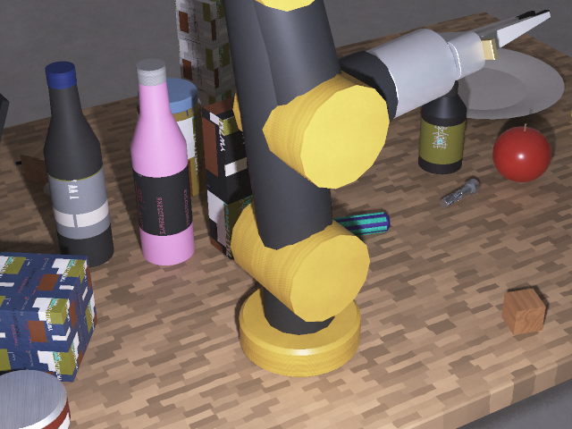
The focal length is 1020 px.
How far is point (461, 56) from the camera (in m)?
0.918
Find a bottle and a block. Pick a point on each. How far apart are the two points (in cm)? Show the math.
Bottle: pixel (442, 133), depth: about 126.1 cm
Block: pixel (523, 311), depth: about 101.5 cm
Difference in the image plane: about 20.1 cm
Depth difference = 126.1 - 101.5 = 24.6 cm
Distance = sqrt(difference in the image plane^2 + depth difference^2) = sqrt(20.1^2 + 24.6^2) = 31.8 cm
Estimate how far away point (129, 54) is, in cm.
338.4
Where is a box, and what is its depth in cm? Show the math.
Pixel: (45, 313)
Edges: (48, 254), (48, 373)
Apparent span = 373 - 254 = 119 px
Real span: about 11.8 cm
Distance = focal length * real span / apparent span = 1020 * 11.8 / 119 = 101.1 cm
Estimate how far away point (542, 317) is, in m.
1.025
